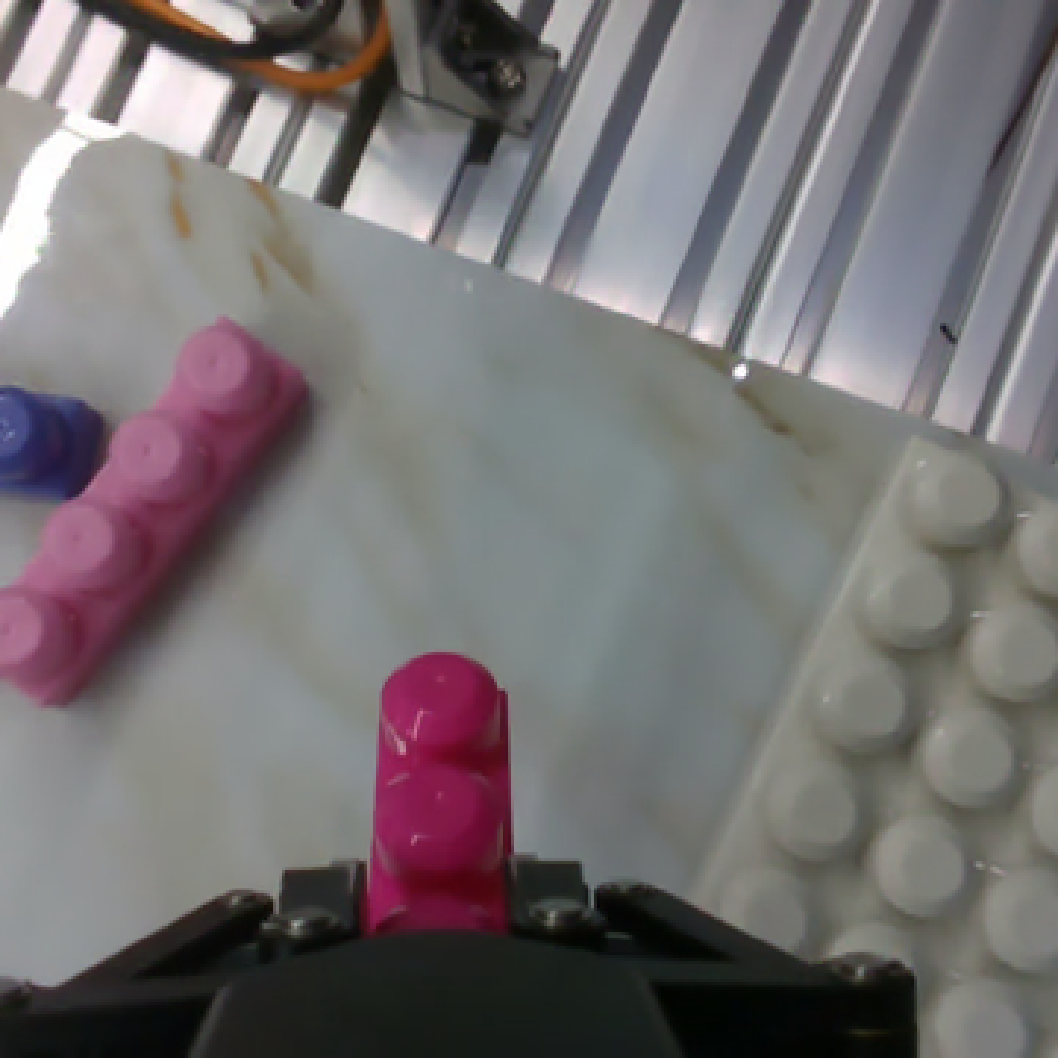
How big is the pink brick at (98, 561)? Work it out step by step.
Physical span: about 12.0 cm
Edge pixels: (6, 680), (264, 348)
Span in the image = sqrt((264 - 6)^2 + (680 - 348)^2) = 420 px
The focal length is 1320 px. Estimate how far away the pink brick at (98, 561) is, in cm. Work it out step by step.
Distance from the camera = focal length * physical span / span in the image = 1320 * 12.0 / 420 = 37.7 cm
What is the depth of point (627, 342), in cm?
41.9
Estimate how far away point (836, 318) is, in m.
0.421
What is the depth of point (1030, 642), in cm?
36.1
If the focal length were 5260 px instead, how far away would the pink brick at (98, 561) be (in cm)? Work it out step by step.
Distance from the camera = focal length * physical span / span in the image = 5260 * 12.0 / 420 = 150.3 cm
